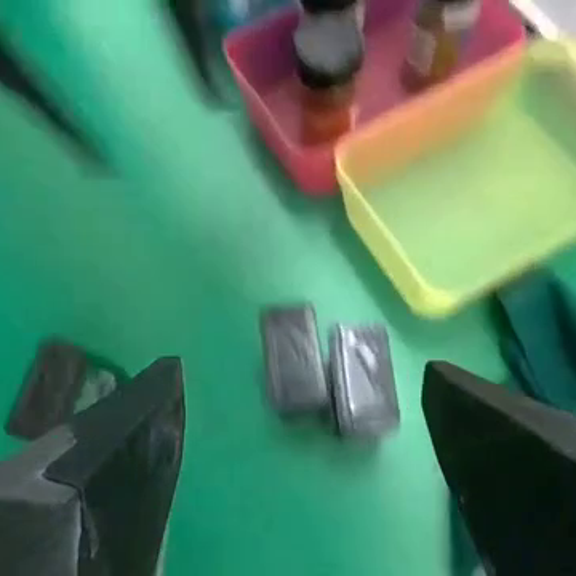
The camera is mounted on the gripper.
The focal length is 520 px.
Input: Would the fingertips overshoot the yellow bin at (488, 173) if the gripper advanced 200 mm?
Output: nope
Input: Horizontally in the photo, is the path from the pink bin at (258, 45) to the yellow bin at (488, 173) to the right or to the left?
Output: right
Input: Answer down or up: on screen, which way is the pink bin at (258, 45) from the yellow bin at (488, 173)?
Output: up
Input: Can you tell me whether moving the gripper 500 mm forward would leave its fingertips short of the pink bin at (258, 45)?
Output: nope
